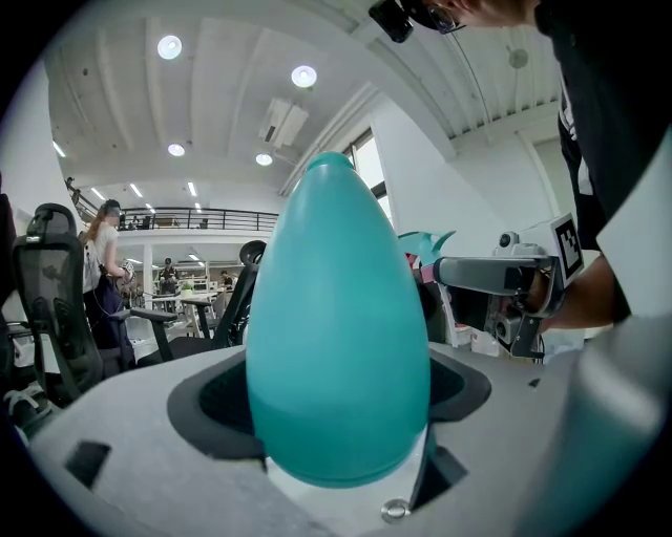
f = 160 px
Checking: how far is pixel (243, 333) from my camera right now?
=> 69.5 cm.
